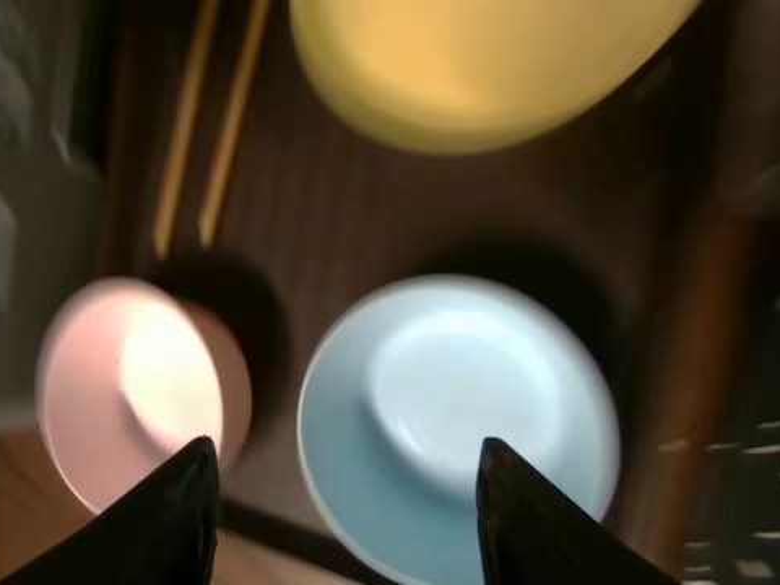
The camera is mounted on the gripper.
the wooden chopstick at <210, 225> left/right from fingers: Left 8 centimetres
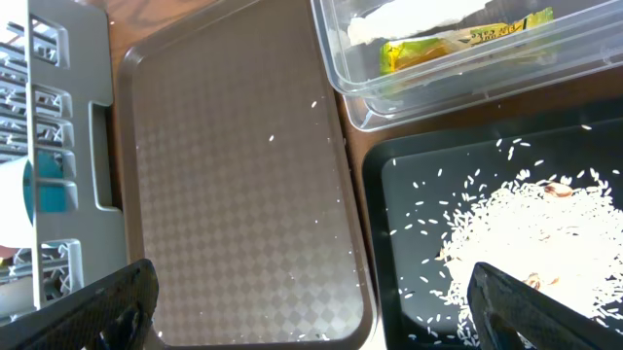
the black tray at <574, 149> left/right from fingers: Right 20 centimetres
